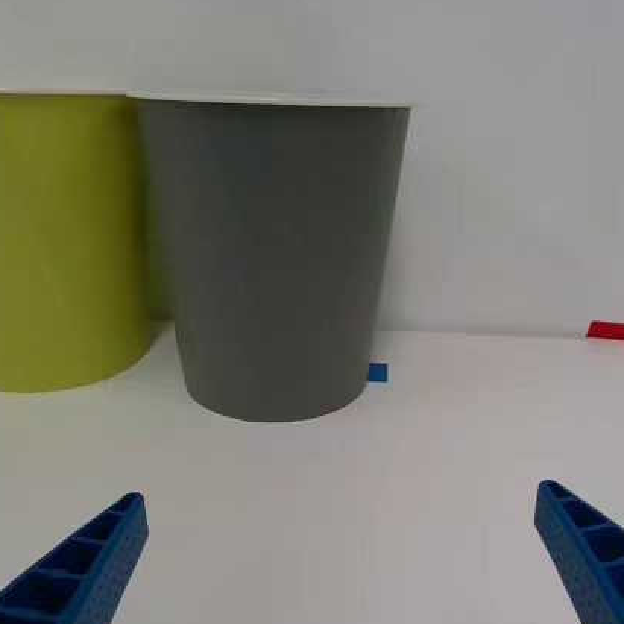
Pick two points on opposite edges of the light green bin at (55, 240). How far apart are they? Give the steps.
Physical size: about 22.9 cm
Edge pixels: (72, 94), (72, 387)
Size in pixels = 387 - 94 = 293 px
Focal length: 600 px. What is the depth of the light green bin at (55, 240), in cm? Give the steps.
Depth = focal length * physical size / size in pixels = 600 * 22.9 / 293 = 46.9 cm
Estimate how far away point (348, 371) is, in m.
0.471
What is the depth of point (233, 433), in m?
0.438
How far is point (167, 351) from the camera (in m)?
0.566
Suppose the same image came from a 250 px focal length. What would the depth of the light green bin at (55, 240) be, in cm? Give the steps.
Depth = focal length * physical size / size in pixels = 250 * 22.9 / 293 = 19.5 cm
